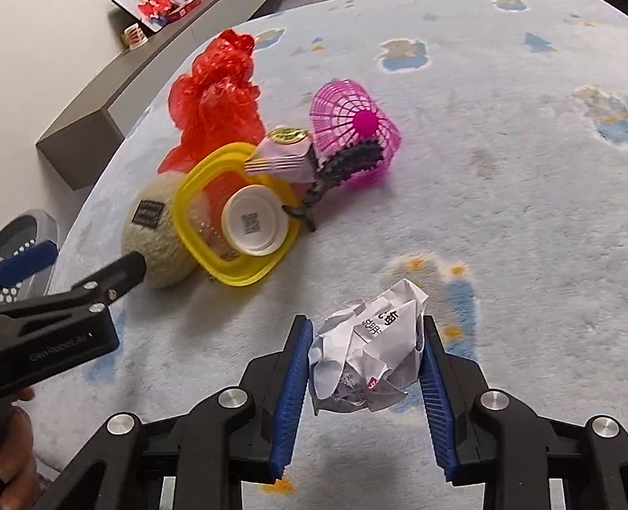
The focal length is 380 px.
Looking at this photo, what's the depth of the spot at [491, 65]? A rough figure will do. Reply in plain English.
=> It's roughly 0.29m from the lens.
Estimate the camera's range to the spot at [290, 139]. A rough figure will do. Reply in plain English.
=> About 0.16m.
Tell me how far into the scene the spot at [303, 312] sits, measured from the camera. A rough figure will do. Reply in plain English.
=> Maybe 0.20m.
